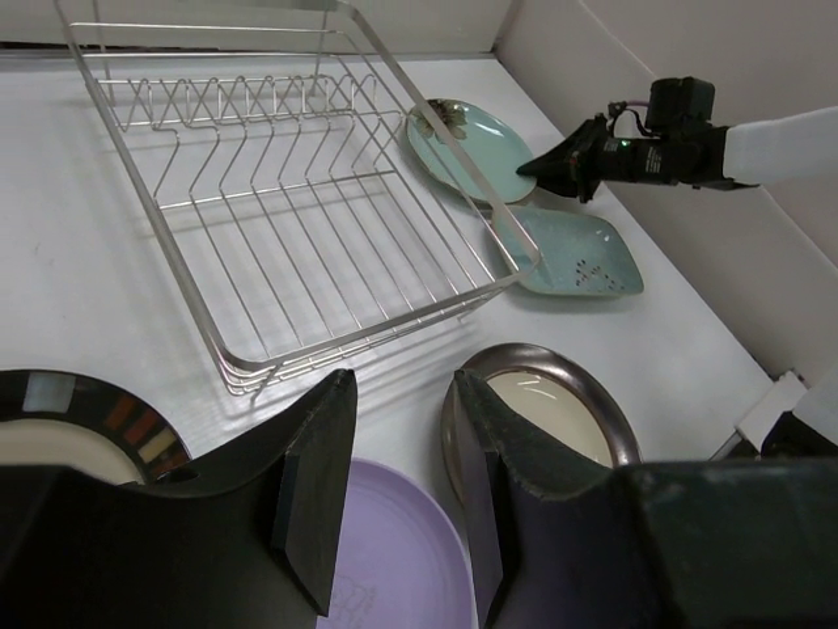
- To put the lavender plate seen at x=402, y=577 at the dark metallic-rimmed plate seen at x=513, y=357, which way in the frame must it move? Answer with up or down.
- up
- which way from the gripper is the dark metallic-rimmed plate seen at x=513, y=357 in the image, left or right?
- right
